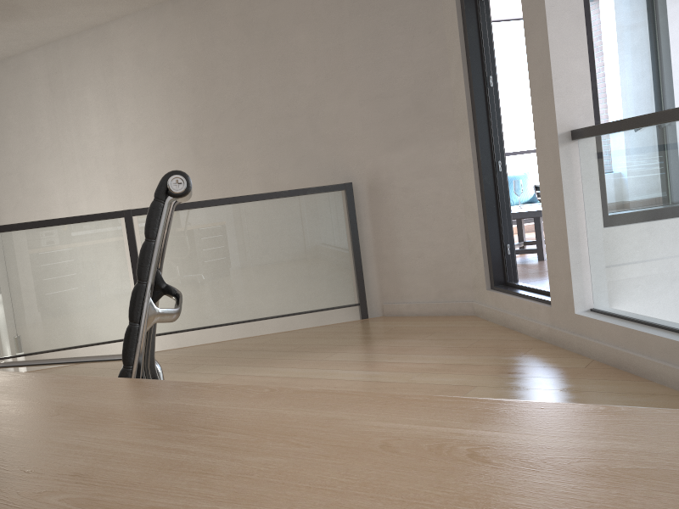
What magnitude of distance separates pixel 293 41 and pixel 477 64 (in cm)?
158

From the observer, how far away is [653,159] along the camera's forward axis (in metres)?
3.11

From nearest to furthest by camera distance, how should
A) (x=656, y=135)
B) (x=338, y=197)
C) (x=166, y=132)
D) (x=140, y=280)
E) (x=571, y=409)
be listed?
(x=571, y=409) → (x=140, y=280) → (x=656, y=135) → (x=338, y=197) → (x=166, y=132)

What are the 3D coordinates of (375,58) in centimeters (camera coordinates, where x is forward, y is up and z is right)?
(528, 138, 25)

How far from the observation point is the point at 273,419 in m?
0.64

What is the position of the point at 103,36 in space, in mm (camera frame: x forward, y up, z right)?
(6790, 1964, -2133)

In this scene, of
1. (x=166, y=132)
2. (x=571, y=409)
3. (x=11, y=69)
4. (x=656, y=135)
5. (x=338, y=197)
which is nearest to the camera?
(x=571, y=409)

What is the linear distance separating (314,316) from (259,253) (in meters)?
0.82

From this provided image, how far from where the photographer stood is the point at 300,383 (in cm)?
384

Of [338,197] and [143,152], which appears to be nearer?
[338,197]

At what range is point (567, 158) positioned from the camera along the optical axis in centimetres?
369

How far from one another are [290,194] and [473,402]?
15.7 feet

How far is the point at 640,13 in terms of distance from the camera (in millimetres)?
3905

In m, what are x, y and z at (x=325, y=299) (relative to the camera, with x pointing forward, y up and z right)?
(5.47, -0.33, -0.10)

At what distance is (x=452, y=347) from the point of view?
4.23 meters

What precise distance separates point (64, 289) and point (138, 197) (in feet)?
6.12

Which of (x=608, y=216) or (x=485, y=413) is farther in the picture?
(x=608, y=216)

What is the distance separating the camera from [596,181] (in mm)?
3559

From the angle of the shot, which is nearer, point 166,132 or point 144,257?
point 144,257

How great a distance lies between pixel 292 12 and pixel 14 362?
4.63 meters

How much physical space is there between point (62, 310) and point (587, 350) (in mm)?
3428

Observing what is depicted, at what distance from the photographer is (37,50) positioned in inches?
289

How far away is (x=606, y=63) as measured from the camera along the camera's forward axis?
3.88 meters
